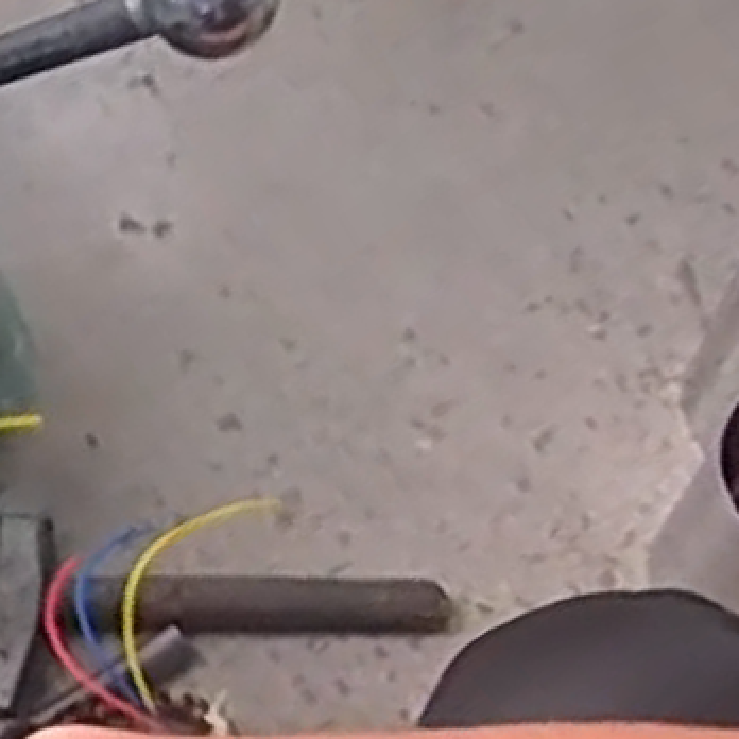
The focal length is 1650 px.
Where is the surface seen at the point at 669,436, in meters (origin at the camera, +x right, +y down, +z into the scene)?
(0.194, 0.044, 1.076)

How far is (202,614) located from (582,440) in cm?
27.6

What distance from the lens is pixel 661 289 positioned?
3.697ft

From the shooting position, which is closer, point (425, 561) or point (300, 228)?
point (425, 561)

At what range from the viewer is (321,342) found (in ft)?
3.60

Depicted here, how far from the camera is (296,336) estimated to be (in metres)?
1.10

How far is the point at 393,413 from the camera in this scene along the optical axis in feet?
3.53

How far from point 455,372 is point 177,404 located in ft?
0.60

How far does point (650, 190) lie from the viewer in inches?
46.34

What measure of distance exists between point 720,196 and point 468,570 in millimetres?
340

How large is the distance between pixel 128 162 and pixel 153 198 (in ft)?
0.12

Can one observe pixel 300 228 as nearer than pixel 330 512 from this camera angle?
No

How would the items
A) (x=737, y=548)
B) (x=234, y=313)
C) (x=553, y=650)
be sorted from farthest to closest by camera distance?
(x=234, y=313) > (x=737, y=548) > (x=553, y=650)

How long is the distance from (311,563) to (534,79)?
40.0 centimetres

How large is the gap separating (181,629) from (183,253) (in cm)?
27.9

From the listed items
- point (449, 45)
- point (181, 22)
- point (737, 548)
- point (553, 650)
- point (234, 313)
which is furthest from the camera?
point (449, 45)

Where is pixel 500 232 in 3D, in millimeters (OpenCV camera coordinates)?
(89, -93, 1150)

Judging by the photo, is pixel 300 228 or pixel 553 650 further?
pixel 300 228

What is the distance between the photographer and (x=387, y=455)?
1062 millimetres

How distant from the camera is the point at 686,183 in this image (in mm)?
1185

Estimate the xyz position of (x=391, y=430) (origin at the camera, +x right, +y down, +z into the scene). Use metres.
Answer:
(0.014, 0.039, 1.072)

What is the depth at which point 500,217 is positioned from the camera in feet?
3.79

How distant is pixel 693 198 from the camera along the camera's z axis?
1.17 metres
